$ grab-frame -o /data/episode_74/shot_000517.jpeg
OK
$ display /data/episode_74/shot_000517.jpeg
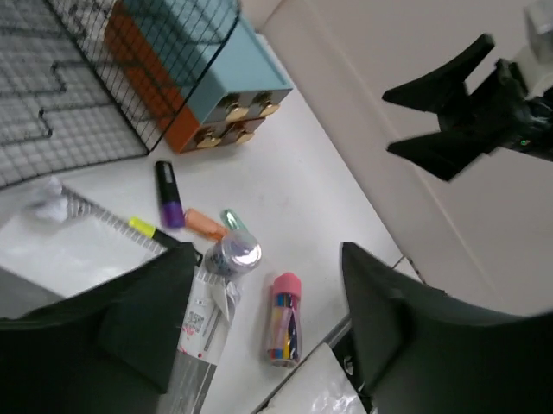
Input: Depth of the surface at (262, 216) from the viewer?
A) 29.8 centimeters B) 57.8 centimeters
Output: B)
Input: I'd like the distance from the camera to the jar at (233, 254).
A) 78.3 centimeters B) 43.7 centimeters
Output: B)
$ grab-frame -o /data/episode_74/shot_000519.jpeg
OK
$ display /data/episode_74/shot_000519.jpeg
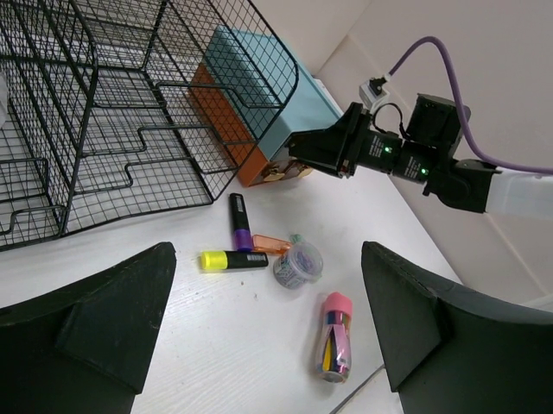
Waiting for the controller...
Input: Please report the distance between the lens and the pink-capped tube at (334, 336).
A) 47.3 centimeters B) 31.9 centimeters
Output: A)
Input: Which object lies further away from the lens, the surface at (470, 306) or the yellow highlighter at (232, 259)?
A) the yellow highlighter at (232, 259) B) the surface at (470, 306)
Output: A)
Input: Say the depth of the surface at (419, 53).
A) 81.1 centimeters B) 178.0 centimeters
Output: A)
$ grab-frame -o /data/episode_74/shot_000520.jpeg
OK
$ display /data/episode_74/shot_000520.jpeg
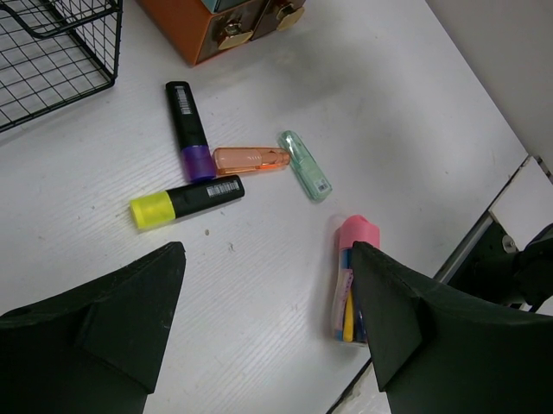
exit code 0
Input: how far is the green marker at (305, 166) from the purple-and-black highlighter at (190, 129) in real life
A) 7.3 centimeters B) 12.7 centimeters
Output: B)
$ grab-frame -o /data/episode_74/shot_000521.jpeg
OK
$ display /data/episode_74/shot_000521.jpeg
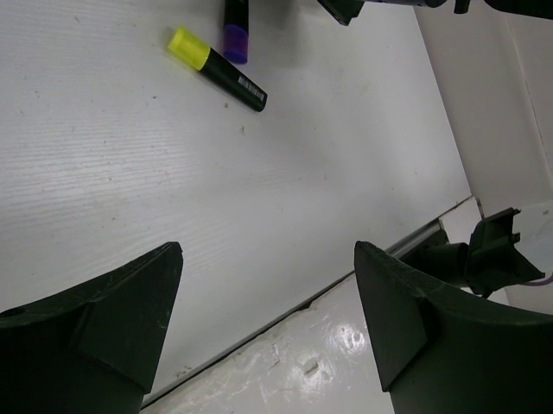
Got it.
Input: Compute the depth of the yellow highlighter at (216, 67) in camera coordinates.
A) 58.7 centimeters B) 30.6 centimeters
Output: B)
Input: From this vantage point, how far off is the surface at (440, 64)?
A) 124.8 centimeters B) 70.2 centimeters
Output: B)
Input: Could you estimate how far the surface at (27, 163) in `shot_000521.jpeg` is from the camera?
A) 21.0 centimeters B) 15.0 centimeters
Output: A)
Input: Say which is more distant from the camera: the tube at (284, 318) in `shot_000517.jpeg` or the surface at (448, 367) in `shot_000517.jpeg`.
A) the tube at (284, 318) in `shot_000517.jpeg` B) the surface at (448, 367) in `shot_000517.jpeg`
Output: A)
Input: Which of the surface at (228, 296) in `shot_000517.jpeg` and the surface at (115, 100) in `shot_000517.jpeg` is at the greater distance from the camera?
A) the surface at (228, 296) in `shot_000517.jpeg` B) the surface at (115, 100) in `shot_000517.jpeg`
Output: B)
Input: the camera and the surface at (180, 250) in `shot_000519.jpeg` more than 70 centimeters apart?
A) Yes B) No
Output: B)
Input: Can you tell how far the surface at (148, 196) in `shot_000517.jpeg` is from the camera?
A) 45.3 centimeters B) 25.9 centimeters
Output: A)
